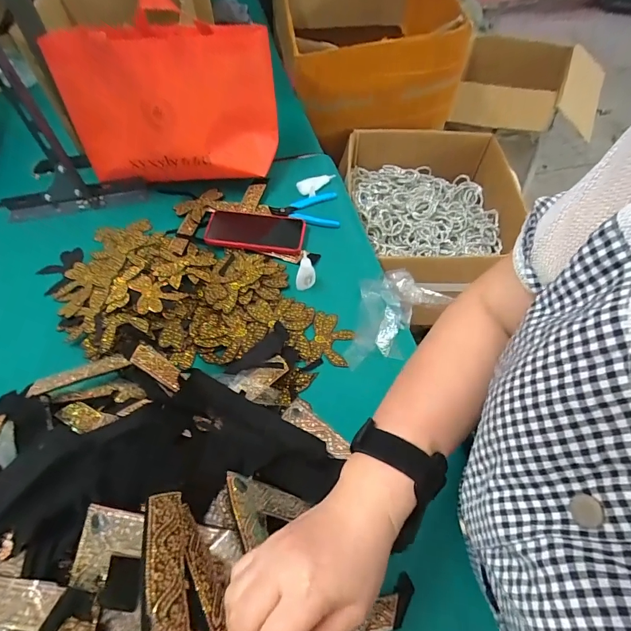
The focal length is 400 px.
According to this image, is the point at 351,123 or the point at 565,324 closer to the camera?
the point at 565,324

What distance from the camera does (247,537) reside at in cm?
30.5

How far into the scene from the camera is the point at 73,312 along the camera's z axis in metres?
0.590

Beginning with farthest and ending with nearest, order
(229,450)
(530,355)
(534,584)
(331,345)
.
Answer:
1. (331,345)
2. (229,450)
3. (530,355)
4. (534,584)

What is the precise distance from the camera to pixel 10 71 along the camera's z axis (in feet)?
1.756

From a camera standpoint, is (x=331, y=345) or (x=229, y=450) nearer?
(x=229, y=450)

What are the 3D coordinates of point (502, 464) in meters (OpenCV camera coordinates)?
(0.103, 0.082, 0.219)

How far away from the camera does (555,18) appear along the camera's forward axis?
1.901 metres

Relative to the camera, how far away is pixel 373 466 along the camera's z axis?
28.2 cm

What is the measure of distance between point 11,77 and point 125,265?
11.29 inches

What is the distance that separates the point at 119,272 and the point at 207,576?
0.488 metres

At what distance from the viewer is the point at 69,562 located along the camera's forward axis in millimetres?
338

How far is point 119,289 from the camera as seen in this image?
586mm

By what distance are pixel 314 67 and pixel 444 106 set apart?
0.389 meters

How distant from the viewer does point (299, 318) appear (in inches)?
23.50

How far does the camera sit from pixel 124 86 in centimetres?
58.9

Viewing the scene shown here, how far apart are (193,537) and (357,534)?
13.0cm

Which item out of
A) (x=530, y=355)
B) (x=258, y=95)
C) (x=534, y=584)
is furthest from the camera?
(x=258, y=95)

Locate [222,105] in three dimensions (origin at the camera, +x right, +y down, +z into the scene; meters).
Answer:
(-0.146, -0.331, 0.628)

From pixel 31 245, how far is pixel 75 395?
0.388m

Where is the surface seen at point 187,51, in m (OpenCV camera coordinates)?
(-0.181, -0.373, 0.562)

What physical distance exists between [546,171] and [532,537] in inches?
73.45

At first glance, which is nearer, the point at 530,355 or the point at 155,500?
the point at 530,355
